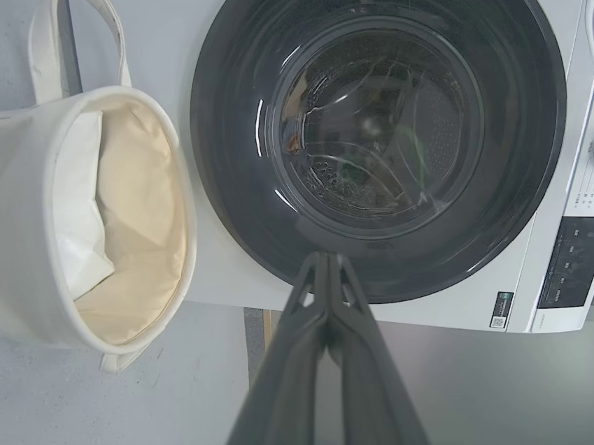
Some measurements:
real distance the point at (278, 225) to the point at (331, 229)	77 mm.
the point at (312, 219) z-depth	496 mm.
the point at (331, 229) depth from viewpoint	495 mm.
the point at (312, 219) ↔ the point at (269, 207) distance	63 mm.
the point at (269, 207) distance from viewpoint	487 mm.
